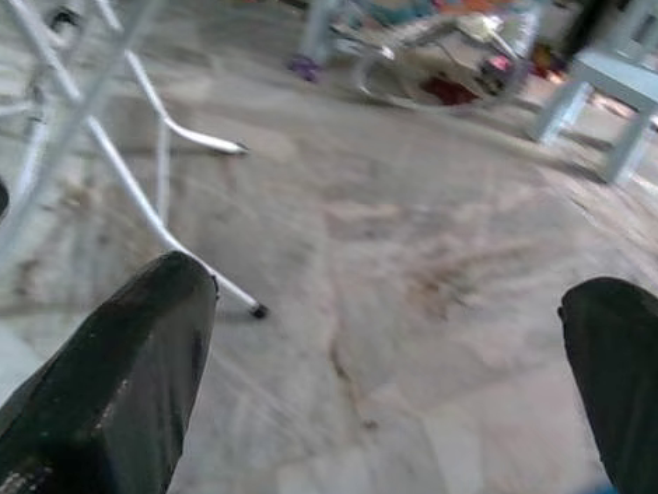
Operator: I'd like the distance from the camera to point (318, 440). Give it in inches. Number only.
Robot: 36.3
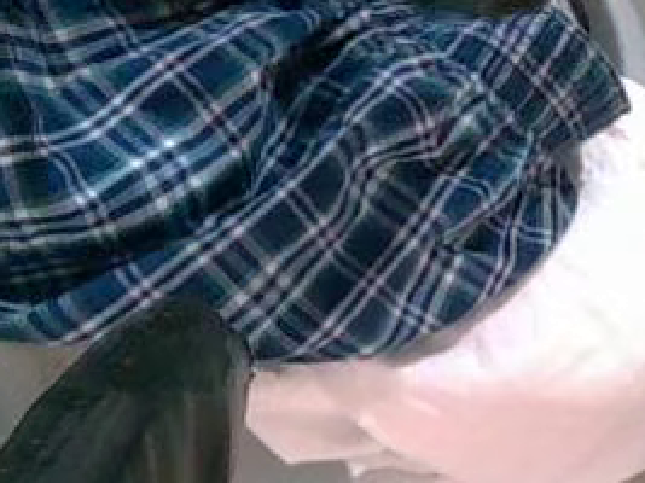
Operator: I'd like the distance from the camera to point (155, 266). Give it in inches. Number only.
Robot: 9.2
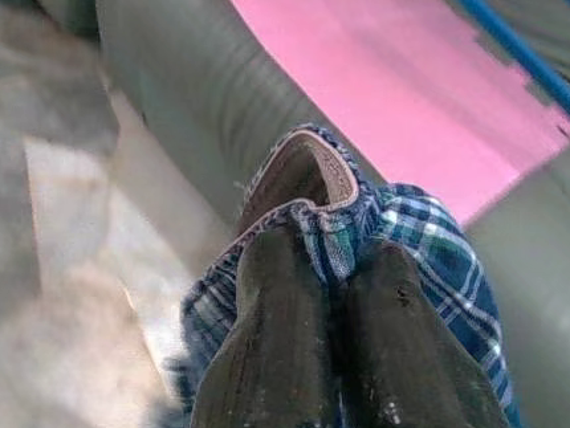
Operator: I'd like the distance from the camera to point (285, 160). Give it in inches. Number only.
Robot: 5.2
